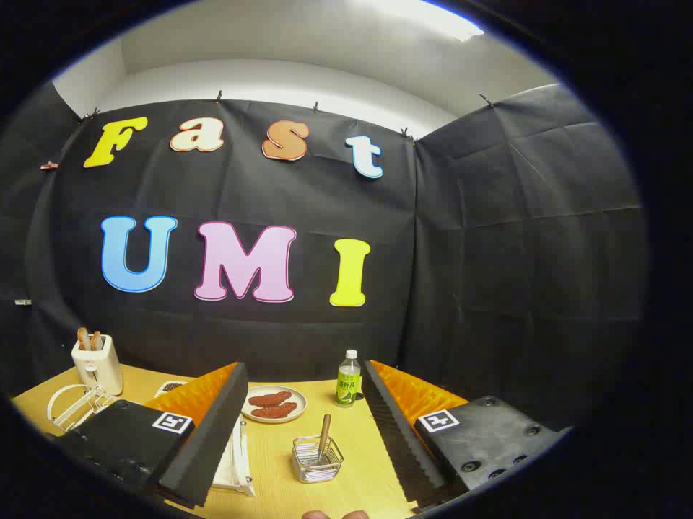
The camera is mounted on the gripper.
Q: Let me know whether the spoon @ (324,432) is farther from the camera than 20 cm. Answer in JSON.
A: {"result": true}
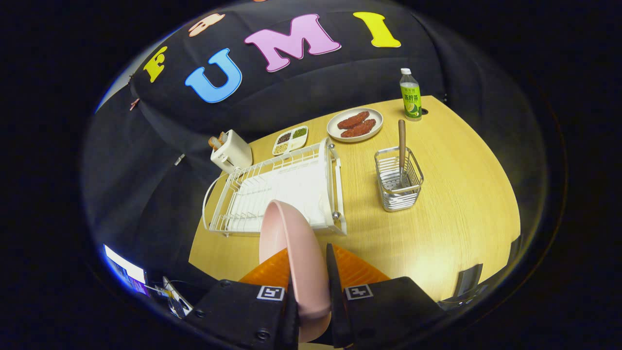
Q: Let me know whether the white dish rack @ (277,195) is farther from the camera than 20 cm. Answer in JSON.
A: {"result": true}
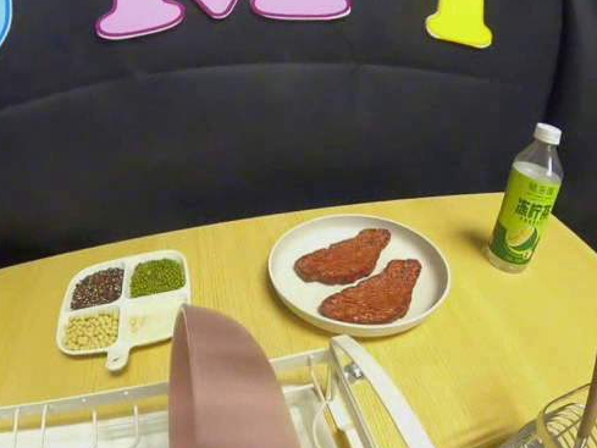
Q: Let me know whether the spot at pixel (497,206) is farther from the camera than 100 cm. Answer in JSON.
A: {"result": false}
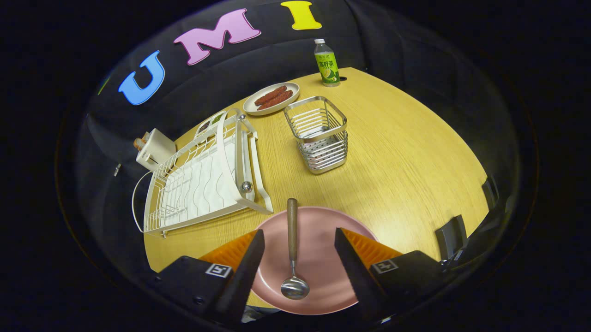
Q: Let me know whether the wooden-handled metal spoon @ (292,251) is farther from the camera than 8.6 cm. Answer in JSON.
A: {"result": true}
